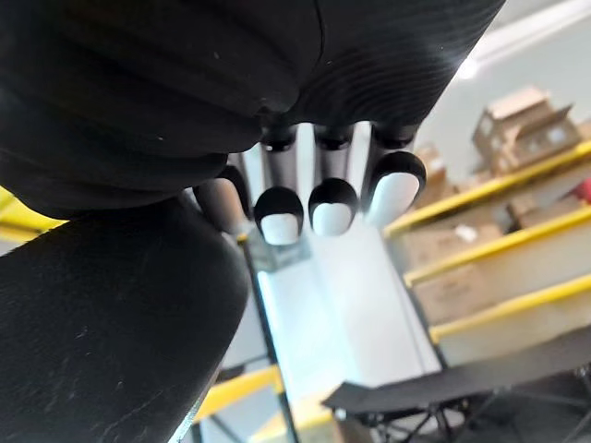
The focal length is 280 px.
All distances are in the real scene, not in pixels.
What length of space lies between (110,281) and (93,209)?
2.0 cm

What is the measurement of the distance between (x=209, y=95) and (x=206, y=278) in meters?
0.045

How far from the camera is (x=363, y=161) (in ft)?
0.341

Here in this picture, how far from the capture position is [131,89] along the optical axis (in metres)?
0.044

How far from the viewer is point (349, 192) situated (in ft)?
0.340

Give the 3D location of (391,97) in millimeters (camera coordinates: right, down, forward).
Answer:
(23, -31, 62)

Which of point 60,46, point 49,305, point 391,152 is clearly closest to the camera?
point 60,46

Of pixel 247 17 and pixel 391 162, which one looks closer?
pixel 247 17

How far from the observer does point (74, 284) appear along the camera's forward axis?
0.059m

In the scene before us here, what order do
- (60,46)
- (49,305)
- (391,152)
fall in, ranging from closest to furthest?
(60,46), (49,305), (391,152)

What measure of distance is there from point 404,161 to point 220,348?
0.265 feet

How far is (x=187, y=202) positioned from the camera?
0.293 ft

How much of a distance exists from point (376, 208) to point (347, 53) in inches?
2.29

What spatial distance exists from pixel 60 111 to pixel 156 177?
18 millimetres

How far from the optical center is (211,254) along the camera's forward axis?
7.9cm

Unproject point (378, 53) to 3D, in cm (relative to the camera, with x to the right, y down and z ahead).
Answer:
(1.7, -3.4, 5.1)

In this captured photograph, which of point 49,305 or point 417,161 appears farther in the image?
point 417,161

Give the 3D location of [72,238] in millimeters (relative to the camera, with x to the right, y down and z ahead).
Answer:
(-50, 1, 64)

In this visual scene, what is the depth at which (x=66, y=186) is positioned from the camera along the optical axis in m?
0.057

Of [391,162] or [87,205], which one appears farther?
[391,162]

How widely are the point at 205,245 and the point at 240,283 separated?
0.051ft

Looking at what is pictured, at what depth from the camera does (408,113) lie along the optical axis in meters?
0.069

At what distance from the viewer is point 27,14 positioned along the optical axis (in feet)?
0.108
